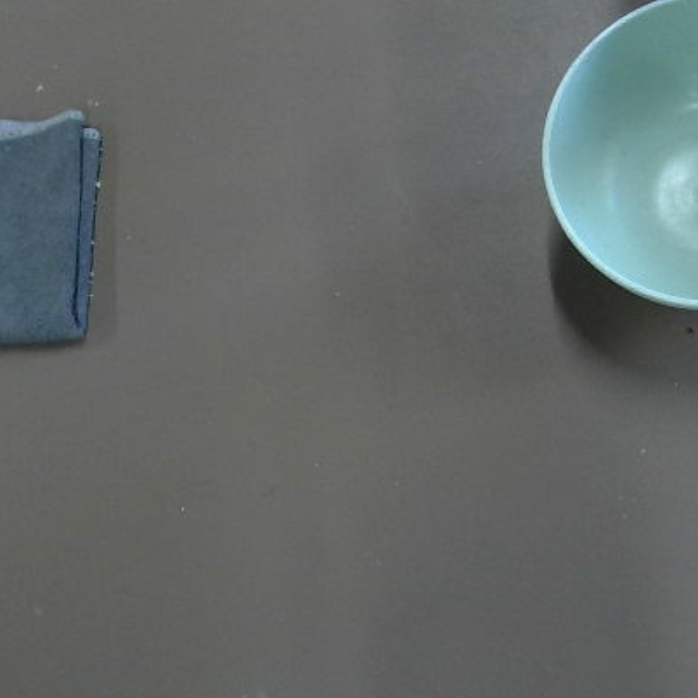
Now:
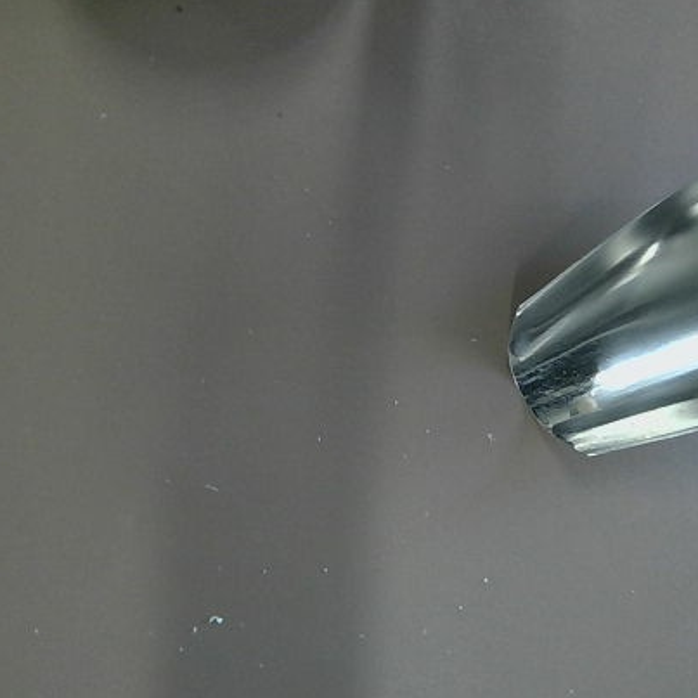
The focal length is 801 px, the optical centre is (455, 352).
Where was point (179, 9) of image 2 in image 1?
[687, 331]
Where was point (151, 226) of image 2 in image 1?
out of view
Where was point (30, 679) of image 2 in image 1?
out of view
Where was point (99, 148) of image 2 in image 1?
[644, 483]
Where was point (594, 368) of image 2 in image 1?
out of view
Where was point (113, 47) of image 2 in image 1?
[634, 382]
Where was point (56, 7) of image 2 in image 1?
[570, 356]
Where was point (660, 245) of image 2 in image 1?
out of view
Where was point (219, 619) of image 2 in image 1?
out of view
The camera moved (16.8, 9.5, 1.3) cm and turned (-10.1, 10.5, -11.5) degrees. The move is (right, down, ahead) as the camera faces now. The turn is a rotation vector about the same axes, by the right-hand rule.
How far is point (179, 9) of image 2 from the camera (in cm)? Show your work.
Same point in image 1: (687, 331)
Lens distortion: small
With the camera's turn undone = (687, 331) rotated by (10.1, -10.5, 11.5) degrees = (551, 223)
Disparity in x = 551 - 179 = 372 px
Pixels from centre = 551 - 455 = 96 px
Depth = (focal length * move right - pixels from centre * move ahead) / disparity = (801 * 16.8 - 96 * 1.3) / 372 = (13456.8 - 124.8) / 372 = 13332 / 372 = 35.8 cm
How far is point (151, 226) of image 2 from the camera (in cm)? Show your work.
Same point in image 1: out of view, so can't triangulate
Depth by eye ≈ 35.5 cm
